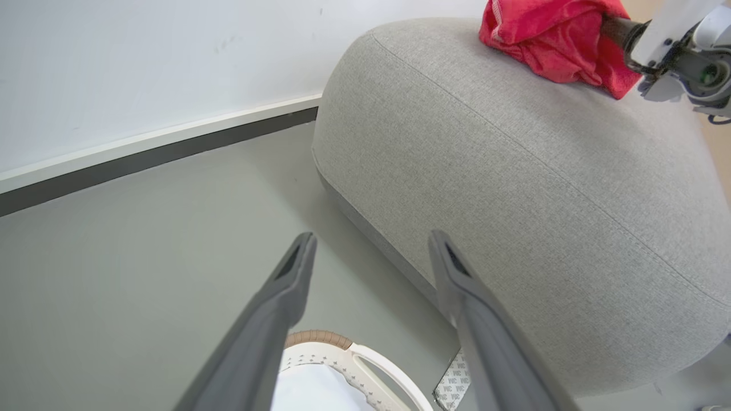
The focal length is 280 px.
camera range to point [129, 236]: 426 millimetres.
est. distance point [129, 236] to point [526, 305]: 573 millimetres.
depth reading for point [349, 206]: 473 millimetres.
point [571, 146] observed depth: 281 millimetres.
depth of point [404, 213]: 381 millimetres.
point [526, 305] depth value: 315 millimetres.
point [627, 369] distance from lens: 280 millimetres.
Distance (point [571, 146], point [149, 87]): 589 millimetres.
